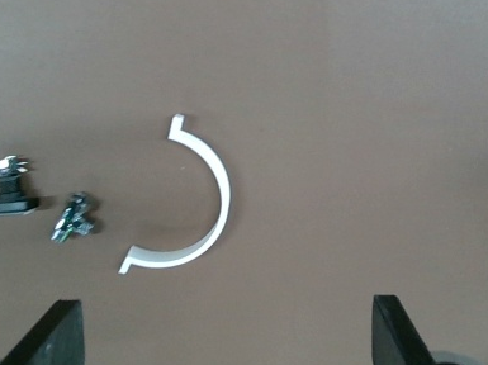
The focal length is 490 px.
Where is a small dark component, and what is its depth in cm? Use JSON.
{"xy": [10, 200], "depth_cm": 54.7}
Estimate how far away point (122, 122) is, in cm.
55.2
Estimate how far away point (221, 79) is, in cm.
54.5
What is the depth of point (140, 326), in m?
0.595
